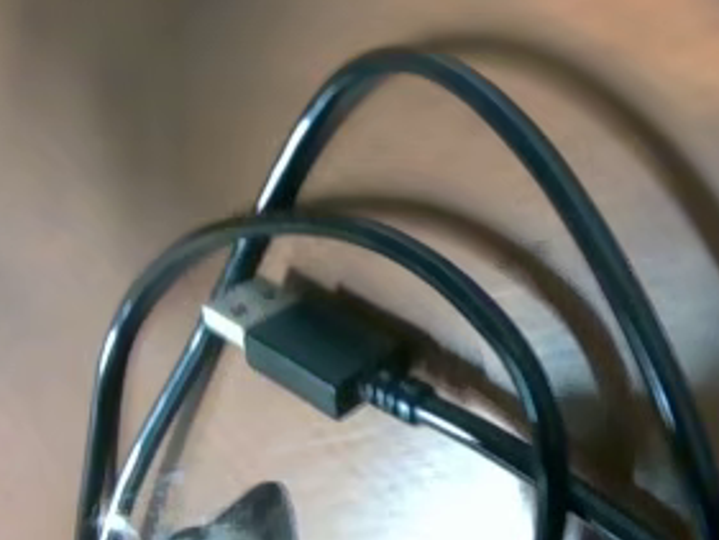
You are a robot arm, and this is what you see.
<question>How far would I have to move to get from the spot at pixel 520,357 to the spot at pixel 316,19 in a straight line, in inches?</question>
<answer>2.8 in.</answer>
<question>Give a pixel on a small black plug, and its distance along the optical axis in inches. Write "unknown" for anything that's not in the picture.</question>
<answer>316,351, 5.1 in</answer>
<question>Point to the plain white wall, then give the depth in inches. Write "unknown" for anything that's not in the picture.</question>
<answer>unknown</answer>
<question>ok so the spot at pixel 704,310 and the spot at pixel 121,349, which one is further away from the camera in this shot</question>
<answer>The spot at pixel 121,349.</answer>
